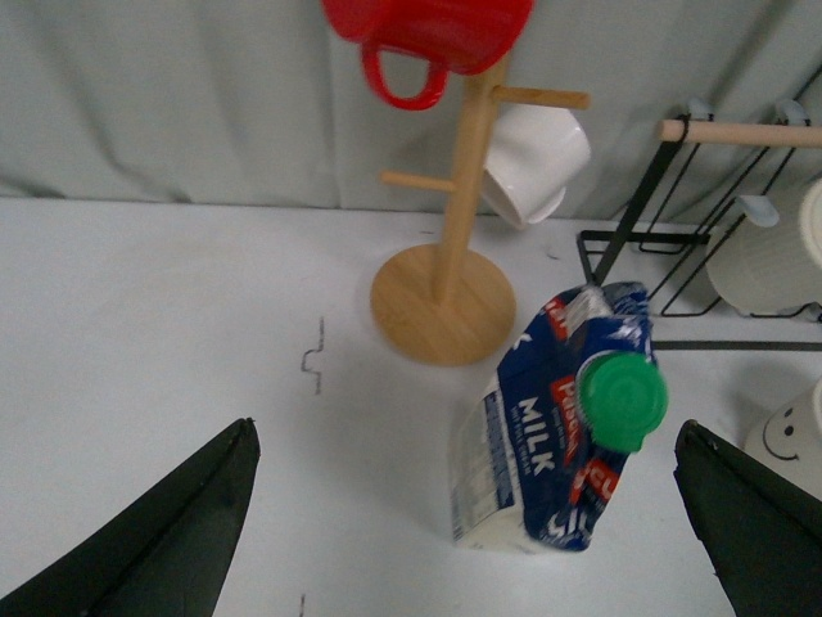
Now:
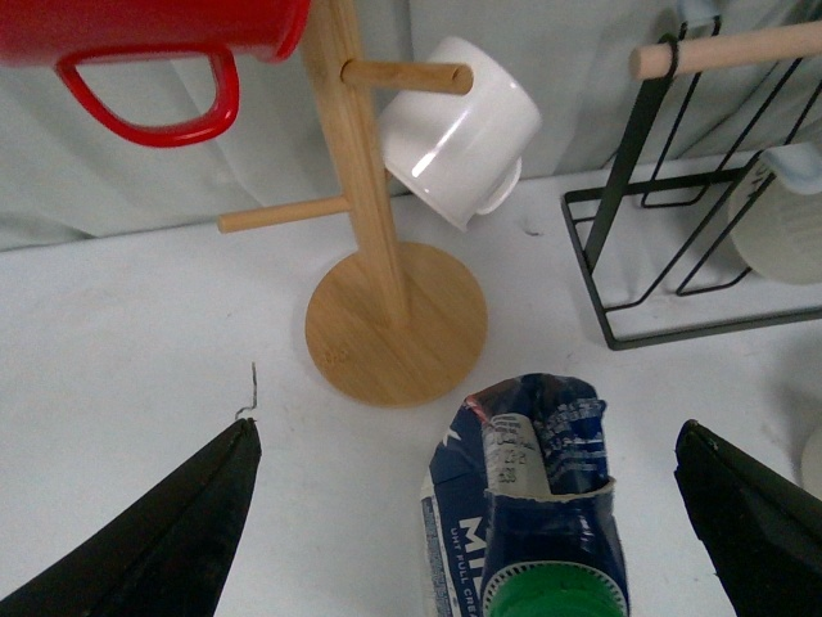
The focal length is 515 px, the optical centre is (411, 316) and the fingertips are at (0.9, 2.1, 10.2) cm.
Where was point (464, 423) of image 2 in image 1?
[537, 327]
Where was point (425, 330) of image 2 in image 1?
[467, 312]
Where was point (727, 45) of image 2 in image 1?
[720, 128]
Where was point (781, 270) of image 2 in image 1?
[741, 297]
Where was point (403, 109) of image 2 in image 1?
[504, 131]
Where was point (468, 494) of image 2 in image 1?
[529, 384]
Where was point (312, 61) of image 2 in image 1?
[475, 81]
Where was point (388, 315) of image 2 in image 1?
[444, 292]
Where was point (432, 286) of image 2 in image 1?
[474, 280]
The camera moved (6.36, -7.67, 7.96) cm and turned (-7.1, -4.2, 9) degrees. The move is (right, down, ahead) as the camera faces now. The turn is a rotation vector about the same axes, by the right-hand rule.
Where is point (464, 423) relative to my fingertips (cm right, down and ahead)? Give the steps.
In image 1: (537, 327)
Lens distortion: small
Without the rotation = (537, 327) rotated by (7.1, 4.2, -9) degrees = (574, 239)
Disparity in y = 239 - 423 = -184 px
Pixels from centre = 239 - 316 = -77 px
Depth = (focal length * move down - pixels from centre * move ahead) / disparity = (515 * (-7.67) - (-77) * 7.96) / (-184) = (-3950.05 - (-612.92)) / (-184) = -3337.13 / (-184) = 18.1 cm
Right of the camera = (x - centre x) * depth / focal length = (464 - 411) * 18.1 / 515 = 1.9 cm
Down from the camera = (y - centre y) * depth / focal length = (423 - 316) * 18.1 / 515 = 3.8 cm
Offset = (right, down, depth) - fingertips = (1.9, 3.8, 18.1) - (0.9, 2.1, 10.2) = (1.0, 1.7, 7.9) cm
Between the fingers? no
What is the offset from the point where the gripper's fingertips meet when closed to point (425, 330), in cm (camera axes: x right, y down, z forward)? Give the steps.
In image 1: (467, 312)
Lens distortion: small
Without the rotation = (467, 312) rotated by (7.1, 4.2, -9) degrees = (500, 236)
Disparity in y = 236 - 330 = -94 px
Pixels from centre = 236 - 316 = -80 px
Depth = (focal length * move down - pixels from centre * move ahead) / disparity = (515 * (-7.67) - (-80) * 7.96) / (-94) = (-3950.05 - (-636.8)) / (-94) = -3313.25 / (-94) = 35.2 cm
Right of the camera = (x - centre x) * depth / focal length = (425 - 411) * 35.2 / 515 = 1.0 cm
Down from the camera = (y - centre y) * depth / focal length = (330 - 316) * 35.2 / 515 = 1.0 cm
Offset = (right, down, depth) - fingertips = (1.0, 1.0, 35.2) - (0.9, 2.1, 10.2) = (0.1, -1.1, 25.0) cm
Between the fingers? no
